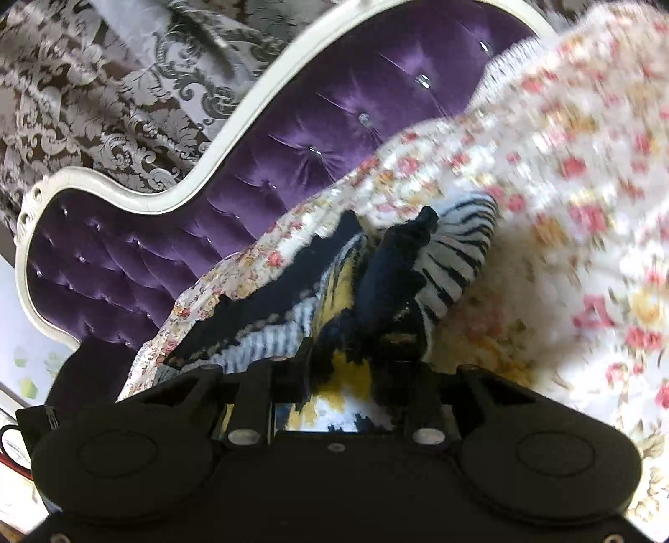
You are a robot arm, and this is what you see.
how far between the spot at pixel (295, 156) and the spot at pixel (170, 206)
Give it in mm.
The segment joining the spot at pixel (295, 156) and the spot at pixel (170, 206) has a length of 305 millimetres.

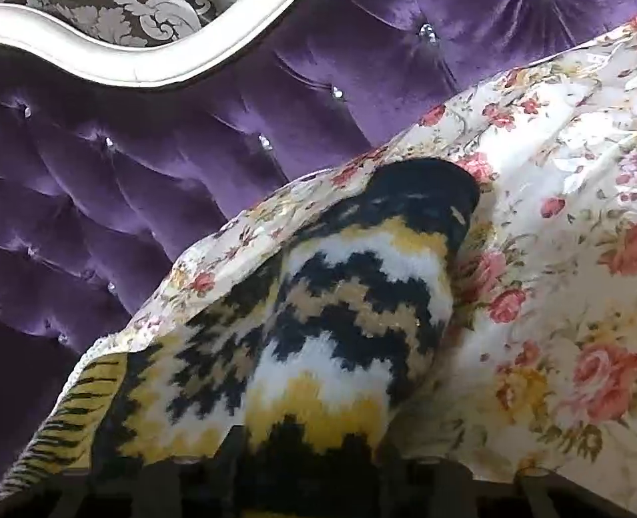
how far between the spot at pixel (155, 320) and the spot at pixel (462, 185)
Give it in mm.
The segment joining the spot at pixel (155, 320) and the spot at pixel (462, 185) has a length of 320 millimetres.

